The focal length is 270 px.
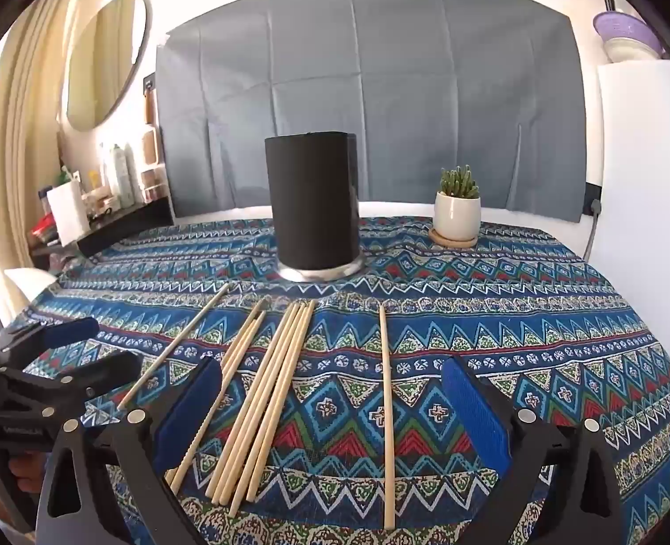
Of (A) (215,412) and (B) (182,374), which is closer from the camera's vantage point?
(A) (215,412)

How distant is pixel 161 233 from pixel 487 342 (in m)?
0.672

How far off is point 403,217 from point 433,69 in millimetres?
352

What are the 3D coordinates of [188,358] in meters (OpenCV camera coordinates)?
(-0.125, 0.072, 0.201)

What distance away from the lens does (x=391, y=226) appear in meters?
0.478

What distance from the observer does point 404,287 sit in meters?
0.290

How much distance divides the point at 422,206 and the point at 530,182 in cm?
29.0

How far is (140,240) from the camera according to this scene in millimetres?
540

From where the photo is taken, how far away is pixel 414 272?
0.321m

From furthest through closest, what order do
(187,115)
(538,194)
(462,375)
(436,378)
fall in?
(187,115), (538,194), (436,378), (462,375)

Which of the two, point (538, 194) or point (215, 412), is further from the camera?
point (538, 194)

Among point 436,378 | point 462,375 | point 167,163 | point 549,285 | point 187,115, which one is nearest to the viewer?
point 462,375

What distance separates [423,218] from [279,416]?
1.468 ft

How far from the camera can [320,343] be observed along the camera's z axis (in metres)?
0.217

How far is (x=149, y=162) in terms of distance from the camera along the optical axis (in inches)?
25.11

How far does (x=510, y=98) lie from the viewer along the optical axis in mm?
427

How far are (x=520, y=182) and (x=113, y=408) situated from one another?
2.582ft

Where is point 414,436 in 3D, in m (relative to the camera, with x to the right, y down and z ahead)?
(0.048, 0.096, 0.135)

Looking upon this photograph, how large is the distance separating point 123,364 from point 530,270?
441 mm

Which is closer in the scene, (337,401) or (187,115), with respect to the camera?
(337,401)

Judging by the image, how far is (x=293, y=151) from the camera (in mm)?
256

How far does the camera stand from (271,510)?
0.096m

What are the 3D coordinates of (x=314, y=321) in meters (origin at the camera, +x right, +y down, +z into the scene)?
(-0.018, 0.044, 0.244)
